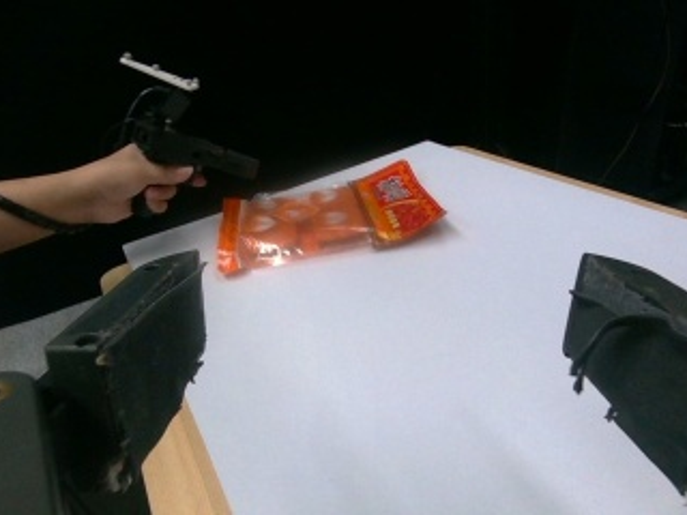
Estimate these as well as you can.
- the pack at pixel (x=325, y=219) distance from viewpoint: 537 mm
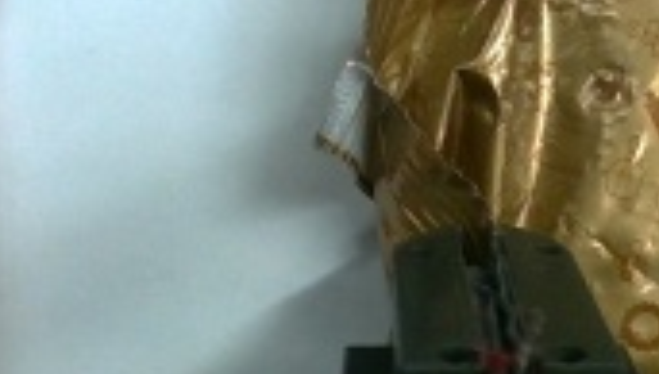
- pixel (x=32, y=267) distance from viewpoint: 113 mm
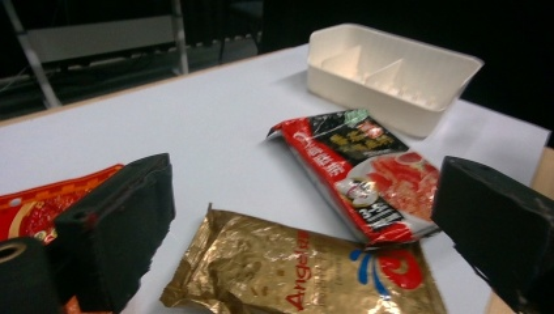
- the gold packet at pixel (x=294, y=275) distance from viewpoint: 201 mm
